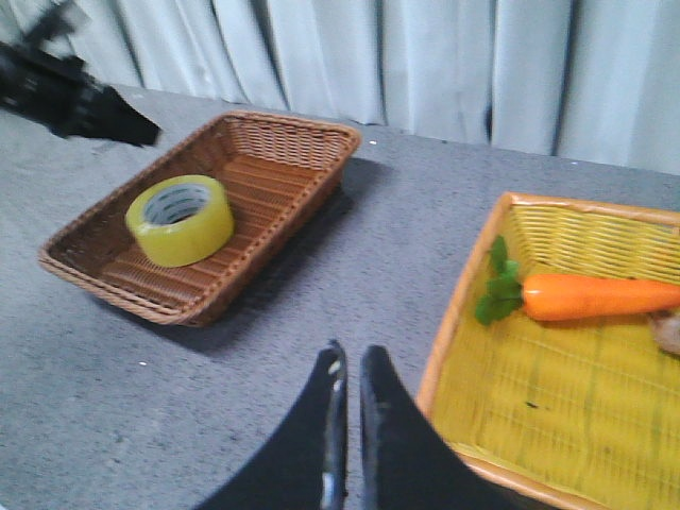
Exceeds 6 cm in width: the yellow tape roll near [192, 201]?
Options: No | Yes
Yes

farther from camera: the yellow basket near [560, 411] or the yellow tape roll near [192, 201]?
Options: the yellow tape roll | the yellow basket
the yellow tape roll

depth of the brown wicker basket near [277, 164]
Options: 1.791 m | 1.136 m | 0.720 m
0.720 m

